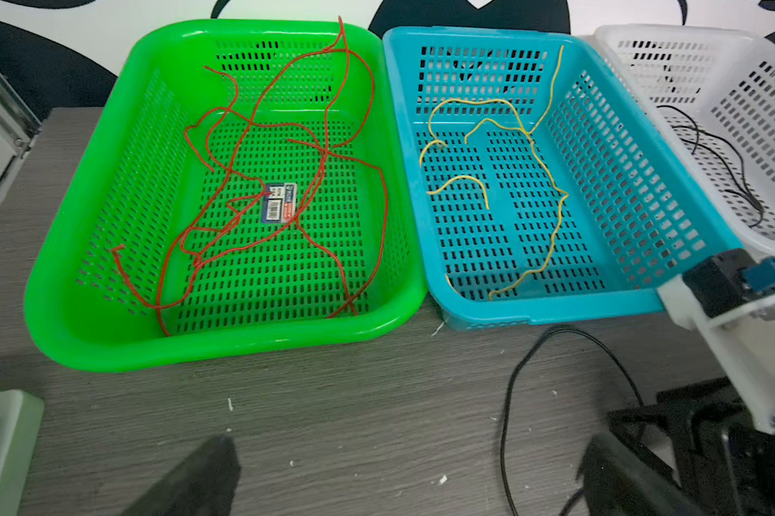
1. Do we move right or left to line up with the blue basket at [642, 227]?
Easy: right.
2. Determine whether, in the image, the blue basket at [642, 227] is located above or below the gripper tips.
The blue basket at [642, 227] appears above the gripper tips in the image.
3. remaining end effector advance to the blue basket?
Roughly 27.9 cm.
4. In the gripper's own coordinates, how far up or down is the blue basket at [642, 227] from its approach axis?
It's 5.8 cm down.
